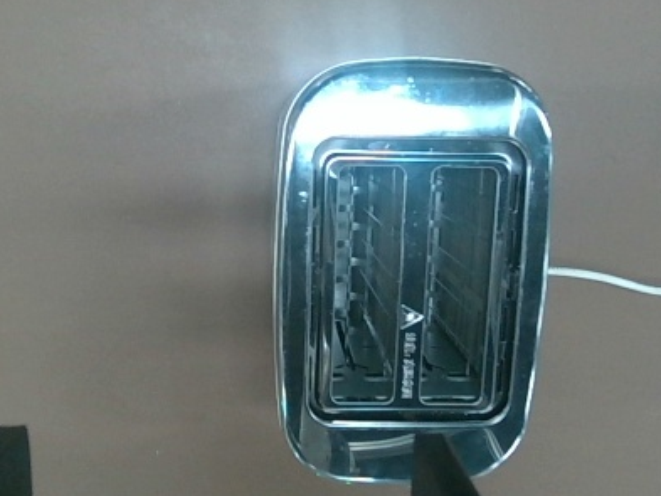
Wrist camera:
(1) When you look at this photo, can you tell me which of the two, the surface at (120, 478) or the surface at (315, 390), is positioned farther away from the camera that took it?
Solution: the surface at (120, 478)
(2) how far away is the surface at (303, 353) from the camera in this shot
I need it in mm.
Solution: 385 millimetres
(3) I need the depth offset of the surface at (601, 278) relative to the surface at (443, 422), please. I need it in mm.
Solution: 183 millimetres
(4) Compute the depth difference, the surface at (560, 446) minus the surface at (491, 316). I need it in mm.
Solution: 222 millimetres
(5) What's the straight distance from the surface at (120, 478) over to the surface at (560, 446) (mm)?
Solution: 398 millimetres
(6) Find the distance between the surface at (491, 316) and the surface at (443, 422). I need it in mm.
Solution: 71 millimetres
